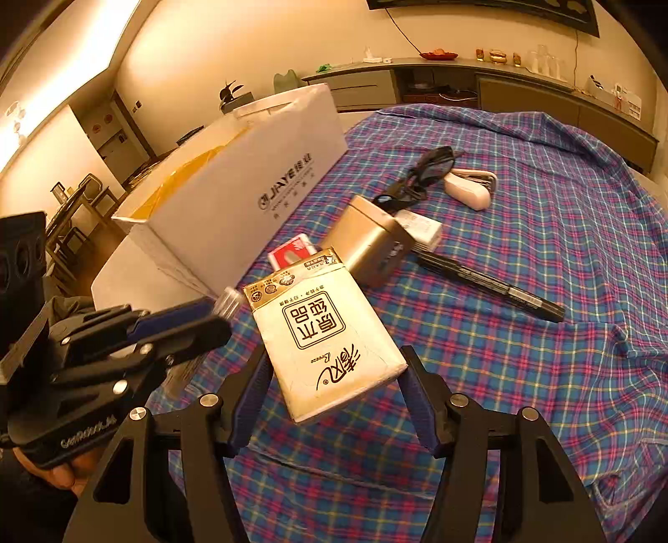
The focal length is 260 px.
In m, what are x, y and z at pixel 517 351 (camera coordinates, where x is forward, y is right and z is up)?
(0.141, 0.129, -0.048)

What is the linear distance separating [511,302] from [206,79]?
328.9cm

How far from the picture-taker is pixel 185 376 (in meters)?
0.122

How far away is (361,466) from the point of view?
13.0cm

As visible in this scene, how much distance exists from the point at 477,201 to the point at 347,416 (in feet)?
0.716

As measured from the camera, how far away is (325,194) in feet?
1.017

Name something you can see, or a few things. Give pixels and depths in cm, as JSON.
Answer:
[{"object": "box", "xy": [251, 188], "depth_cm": 24.6}, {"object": "black marker", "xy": [489, 286], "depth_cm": 16.6}, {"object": "white stapler", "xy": [468, 188], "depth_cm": 21.6}, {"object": "cream tissue pack", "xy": [324, 338], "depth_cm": 10.6}, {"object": "small white packet", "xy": [420, 228], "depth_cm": 20.5}, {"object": "plaid cloth", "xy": [543, 251], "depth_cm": 17.6}]

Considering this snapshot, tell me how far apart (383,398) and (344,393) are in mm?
75

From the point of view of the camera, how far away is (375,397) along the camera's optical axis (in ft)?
0.509

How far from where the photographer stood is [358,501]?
11.6 cm

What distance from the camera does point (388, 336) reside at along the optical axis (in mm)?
104

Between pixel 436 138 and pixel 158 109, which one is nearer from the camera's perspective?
pixel 436 138

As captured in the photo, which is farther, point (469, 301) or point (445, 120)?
point (445, 120)

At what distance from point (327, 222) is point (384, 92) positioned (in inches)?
57.13

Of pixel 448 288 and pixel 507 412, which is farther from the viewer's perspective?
pixel 448 288

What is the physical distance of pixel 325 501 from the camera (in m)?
0.119

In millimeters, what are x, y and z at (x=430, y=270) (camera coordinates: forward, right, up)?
(199, 79, 10)

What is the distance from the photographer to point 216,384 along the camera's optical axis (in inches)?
7.56
